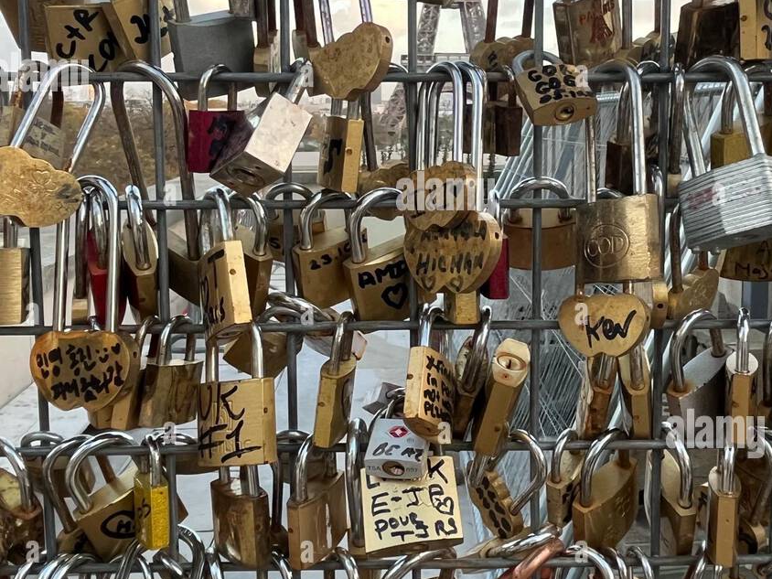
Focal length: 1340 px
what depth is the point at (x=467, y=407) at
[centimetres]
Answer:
51.7cm
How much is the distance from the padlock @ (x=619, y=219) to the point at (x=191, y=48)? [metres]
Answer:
0.175m
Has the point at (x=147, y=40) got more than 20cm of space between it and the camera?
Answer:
yes
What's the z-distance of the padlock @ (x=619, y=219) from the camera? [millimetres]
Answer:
485mm
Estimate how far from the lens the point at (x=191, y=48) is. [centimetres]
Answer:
51.4cm
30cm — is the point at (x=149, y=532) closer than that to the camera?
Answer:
no
